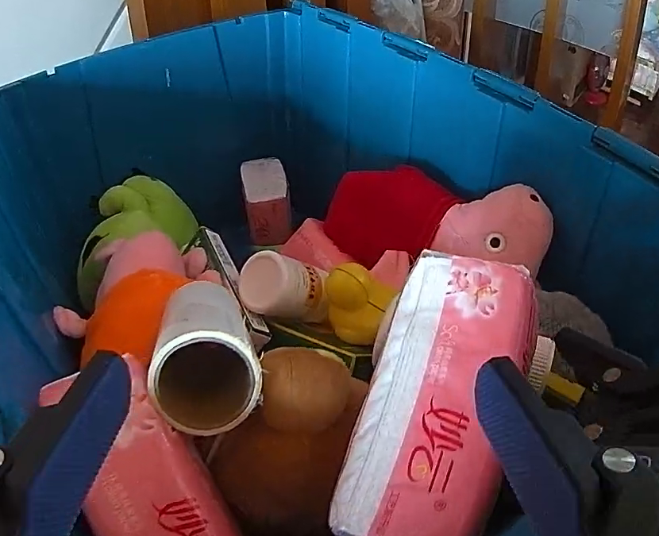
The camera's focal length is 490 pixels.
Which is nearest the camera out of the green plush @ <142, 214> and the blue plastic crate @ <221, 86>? The green plush
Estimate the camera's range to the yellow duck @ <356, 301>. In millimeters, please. 339 mm
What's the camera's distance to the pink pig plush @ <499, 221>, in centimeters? 33.6 cm
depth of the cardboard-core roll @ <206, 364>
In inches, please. 7.9 in
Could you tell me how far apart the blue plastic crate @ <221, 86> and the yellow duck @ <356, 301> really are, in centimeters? 35.5 cm
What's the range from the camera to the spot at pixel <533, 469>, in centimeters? 8.3 cm
